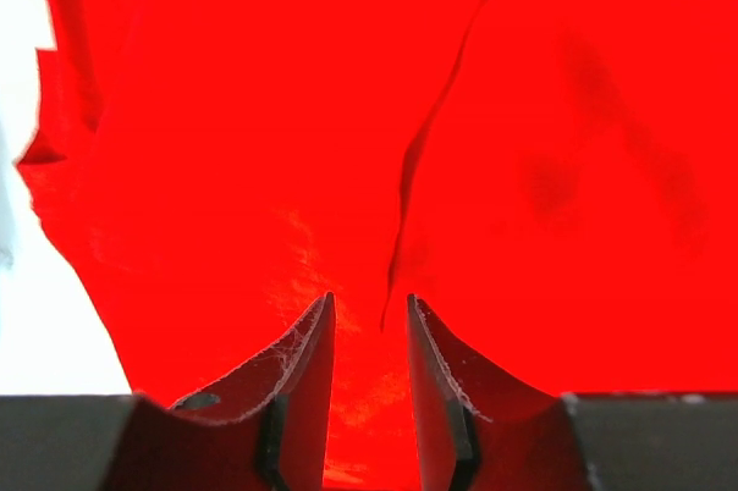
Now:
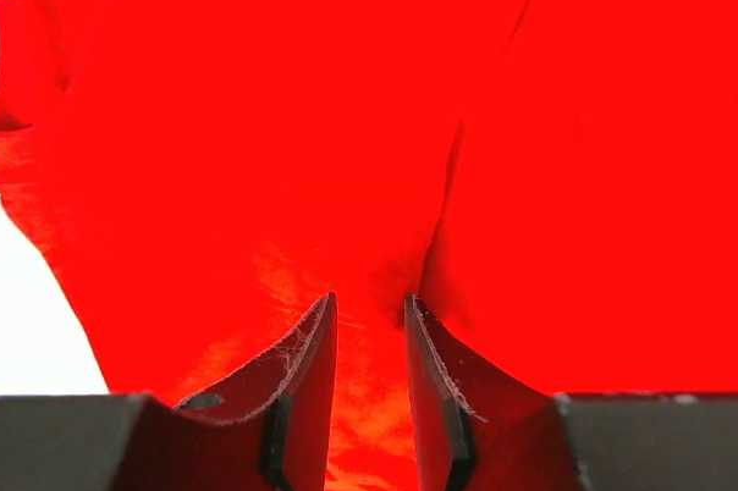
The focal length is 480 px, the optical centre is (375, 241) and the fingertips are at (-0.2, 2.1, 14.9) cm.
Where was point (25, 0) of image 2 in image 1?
[59, 54]
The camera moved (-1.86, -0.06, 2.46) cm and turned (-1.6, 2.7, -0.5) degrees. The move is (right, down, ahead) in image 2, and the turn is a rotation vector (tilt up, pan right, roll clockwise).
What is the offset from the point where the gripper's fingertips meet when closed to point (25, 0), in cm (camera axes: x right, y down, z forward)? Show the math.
Same point in image 1: (59, 54)
Lens distortion: small
Corrected for the turn = (59, 54) rotated by (1.6, -2.7, 0.5) degrees = (23, 29)
Shift in y = 29 - 0 = 29 px
Pixels from centre = 29 - 241 = -212 px
Depth = (focal length * move down - pixels from centre * move ahead) / shift = (480 * (-0.06) - (-212) * 2.46) / 29 = (-28.8 - (-521.52)) / 29 = 492.72 / 29 = 17.0 cm
Right of the camera: about -12.6 cm
Down from the camera: about -8.7 cm
Offset = (right, down, depth) - fingertips = (-12.6, -8.7, 17.0) - (-0.2, 2.1, 14.9) = (-12.4, -10.8, 2.1) cm
Would the fingertips close on that exact spot? no
